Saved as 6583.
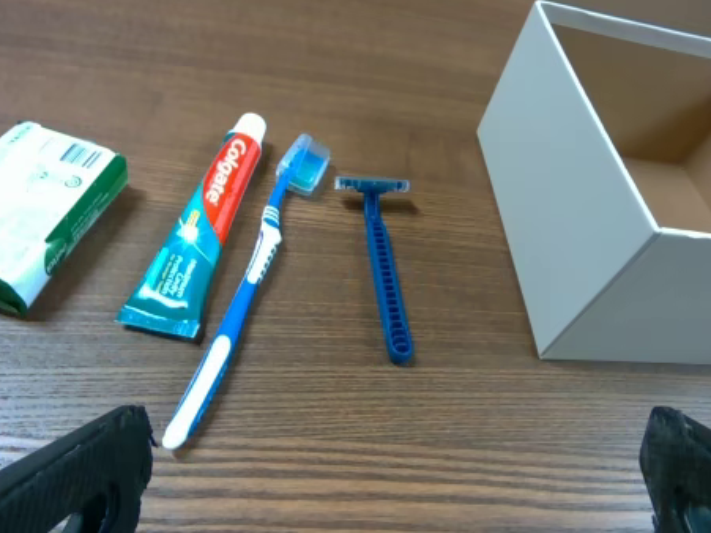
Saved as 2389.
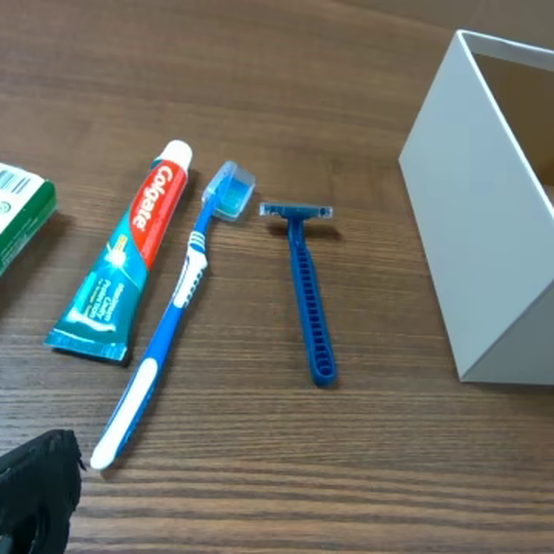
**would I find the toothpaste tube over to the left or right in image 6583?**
left

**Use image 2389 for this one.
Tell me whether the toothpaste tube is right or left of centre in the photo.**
left

